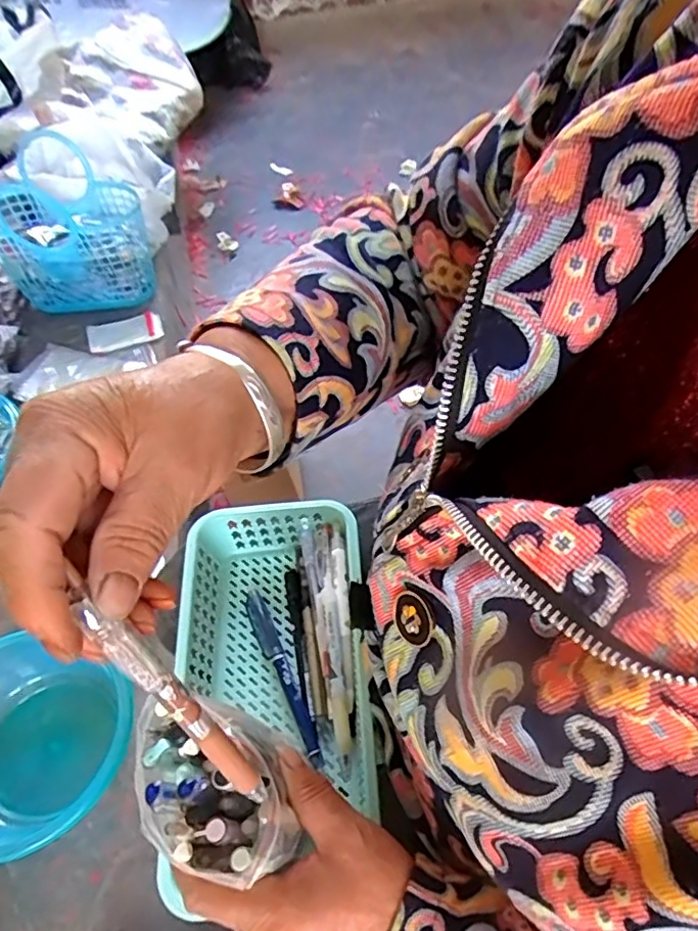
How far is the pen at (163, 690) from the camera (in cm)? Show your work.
Edge pixels: (69, 586), (264, 785)
Actual size parallel to the image plane ≈ 10.5 cm
Size in the image = sqrt((264 - 69)^2 + (785 - 586)^2) = 279 px
Focal length ≈ 570 px
Distance from the camera = focal length * actual size / size in the image = 570 * 10.5 / 279 = 21.5 cm
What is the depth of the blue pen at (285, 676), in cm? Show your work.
Edge pixels: (249, 591), (322, 767)
Actual size parallel to the image plane ≈ 14.0 cm
Size in the image = sqrt((322 - 249)^2 + (767 - 591)^2) = 191 px
Distance from the camera = focal length * actual size / size in the image = 570 * 14.0 / 191 = 41.8 cm
